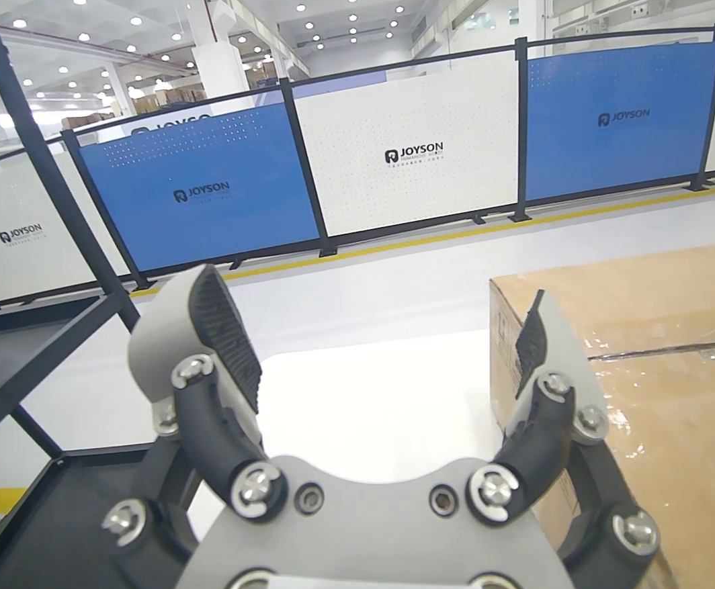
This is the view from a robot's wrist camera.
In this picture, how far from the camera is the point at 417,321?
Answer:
About 151.7 cm.
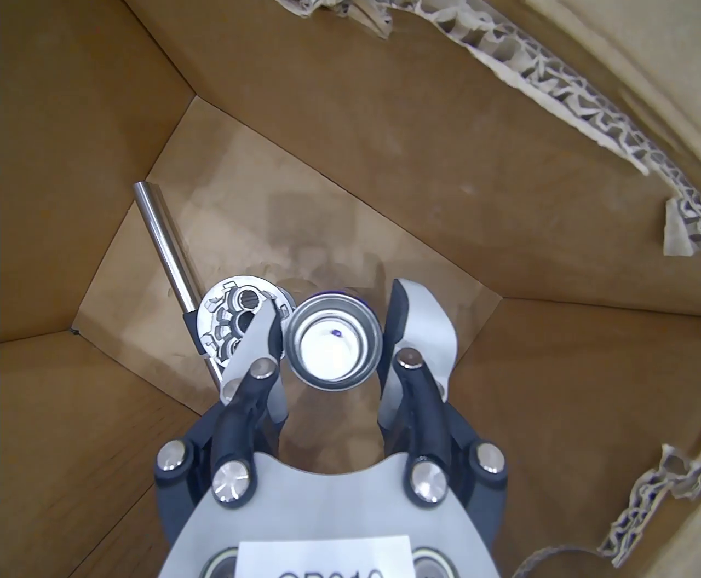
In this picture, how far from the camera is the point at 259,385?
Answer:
About 8.8 cm.
